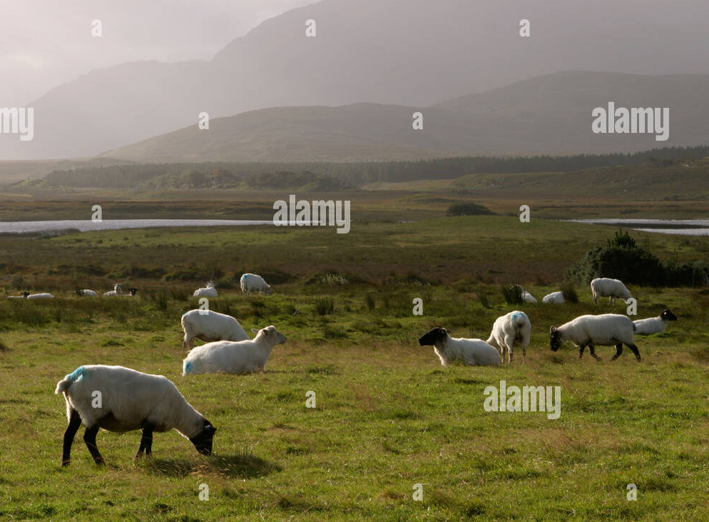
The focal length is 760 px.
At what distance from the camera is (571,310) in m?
32.3

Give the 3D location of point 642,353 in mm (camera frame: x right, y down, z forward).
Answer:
(8662, 2793, 23471)

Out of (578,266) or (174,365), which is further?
(578,266)

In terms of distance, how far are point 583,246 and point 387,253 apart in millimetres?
18361

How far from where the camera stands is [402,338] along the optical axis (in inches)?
1049

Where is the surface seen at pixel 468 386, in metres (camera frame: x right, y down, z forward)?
(2.53, 2.81, 17.19)

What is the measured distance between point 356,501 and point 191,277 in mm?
44782

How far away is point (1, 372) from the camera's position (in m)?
19.2

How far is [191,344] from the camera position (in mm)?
23207

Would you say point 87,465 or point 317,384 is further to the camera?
point 317,384

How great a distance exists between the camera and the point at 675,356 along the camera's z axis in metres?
22.6

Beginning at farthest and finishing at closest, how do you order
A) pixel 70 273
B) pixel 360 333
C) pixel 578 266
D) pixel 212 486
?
pixel 70 273, pixel 578 266, pixel 360 333, pixel 212 486

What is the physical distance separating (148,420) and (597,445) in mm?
6914

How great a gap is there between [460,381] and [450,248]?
5562cm

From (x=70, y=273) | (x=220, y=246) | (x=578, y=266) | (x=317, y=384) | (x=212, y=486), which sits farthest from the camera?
(x=220, y=246)

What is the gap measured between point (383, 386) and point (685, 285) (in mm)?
31210

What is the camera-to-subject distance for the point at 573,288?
3798 cm

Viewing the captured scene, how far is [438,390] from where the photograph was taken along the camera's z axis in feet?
54.9

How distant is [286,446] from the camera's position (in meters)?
12.1

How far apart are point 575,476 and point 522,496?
123cm

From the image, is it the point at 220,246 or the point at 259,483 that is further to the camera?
the point at 220,246

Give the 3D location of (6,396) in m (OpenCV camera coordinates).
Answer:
(-7.30, 2.85, 15.60)

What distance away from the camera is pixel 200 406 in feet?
48.0
